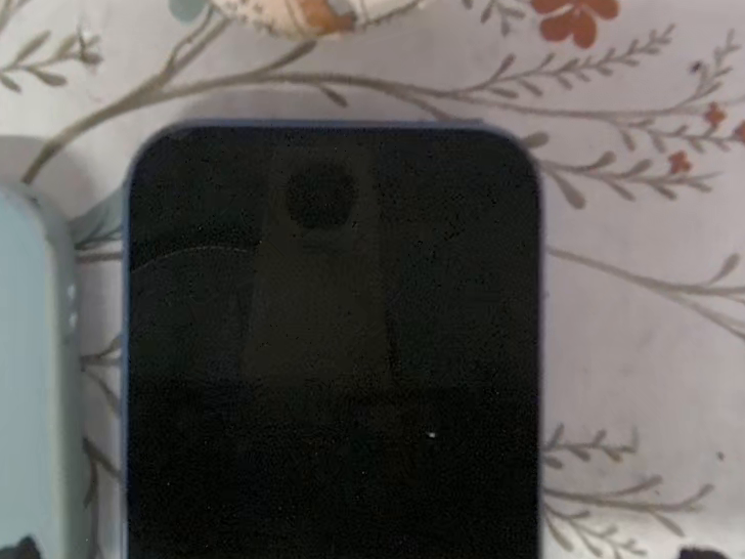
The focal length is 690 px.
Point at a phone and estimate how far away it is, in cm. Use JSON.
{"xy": [331, 260], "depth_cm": 12.1}
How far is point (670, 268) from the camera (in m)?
0.128
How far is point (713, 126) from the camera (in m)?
0.127
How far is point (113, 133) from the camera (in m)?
0.123
